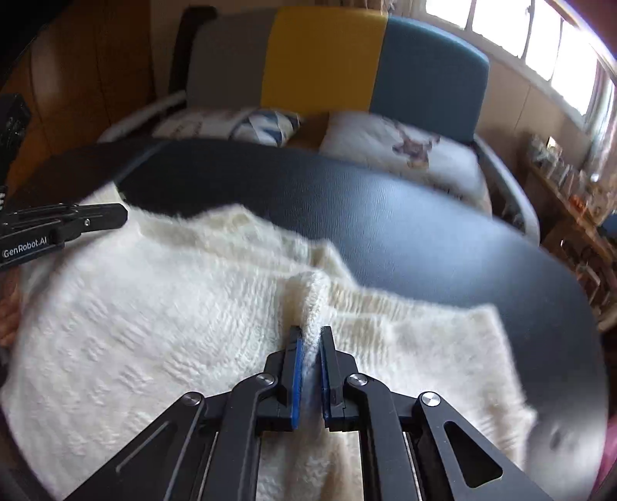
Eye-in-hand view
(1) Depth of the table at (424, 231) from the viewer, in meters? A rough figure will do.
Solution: It's about 0.25 m away.
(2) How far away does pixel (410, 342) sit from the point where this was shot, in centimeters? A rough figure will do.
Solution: I'd estimate 15 cm.
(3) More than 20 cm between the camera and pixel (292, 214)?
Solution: Yes.
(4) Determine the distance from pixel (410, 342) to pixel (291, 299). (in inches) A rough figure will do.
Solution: Approximately 3 in.
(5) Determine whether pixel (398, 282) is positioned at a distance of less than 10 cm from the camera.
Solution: No.
